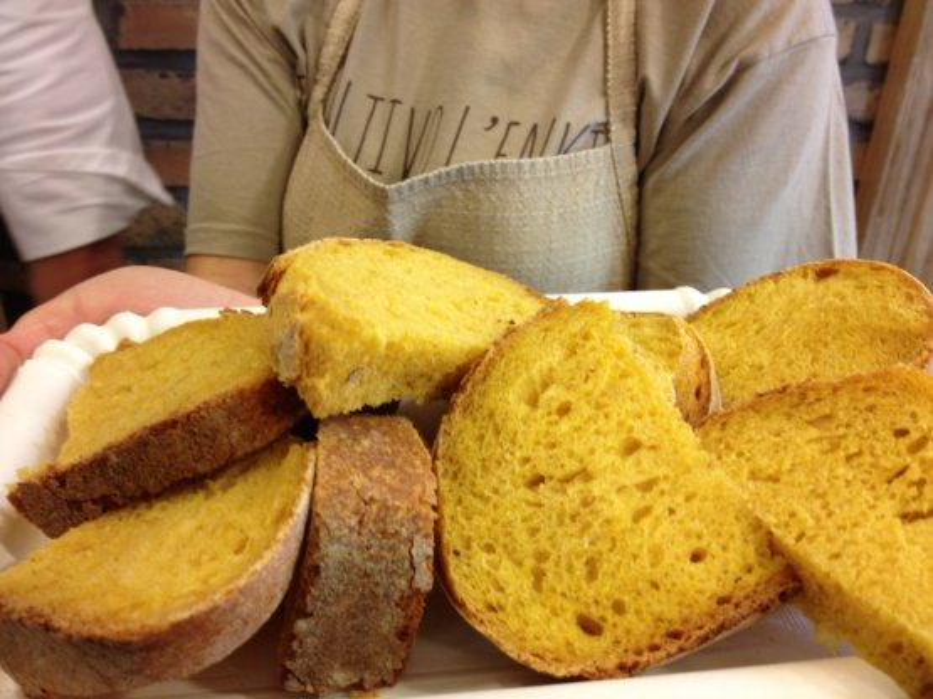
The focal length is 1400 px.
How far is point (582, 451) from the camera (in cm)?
40.0
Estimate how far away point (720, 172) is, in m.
0.554
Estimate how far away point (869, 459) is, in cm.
39.4
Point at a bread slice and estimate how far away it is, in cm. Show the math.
Position in the image: (590, 508)
Opposite edges: (493, 350), (681, 652)
Span in pixels = √((681 − 493)² + (652 − 350)²) = 356 px
Real span ≈ 10.0 cm
Depth = focal length × real span ÷ span in pixels = 1400 × 10.0 ÷ 356 = 39.3 cm
